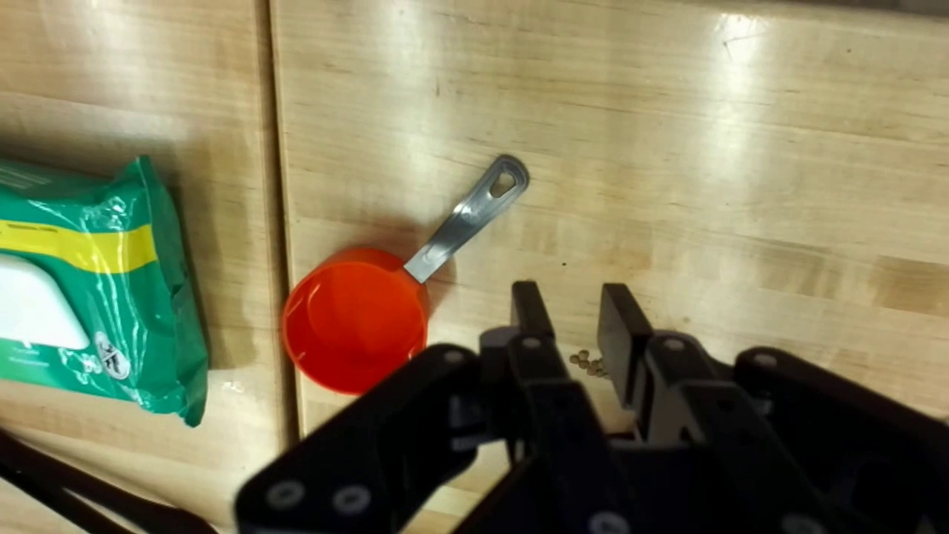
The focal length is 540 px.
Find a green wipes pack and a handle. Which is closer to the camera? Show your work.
Green wipes pack: pixel (100, 325), depth ≈ 30.3 cm
Handle: pixel (479, 206), depth ≈ 26.0 cm
Compare the depths: 26.0 < 30.3
Closer to the camera: handle
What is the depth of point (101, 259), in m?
0.273
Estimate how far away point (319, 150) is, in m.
0.280
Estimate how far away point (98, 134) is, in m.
0.298
